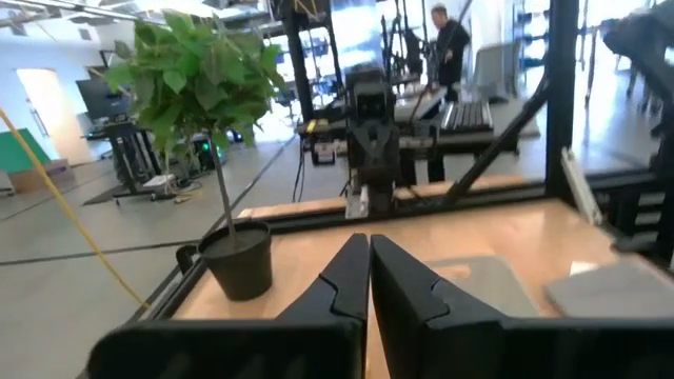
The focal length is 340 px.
| Euclidean distance to the black plant pot at x=237, y=263 from fingertips | 0.445m |
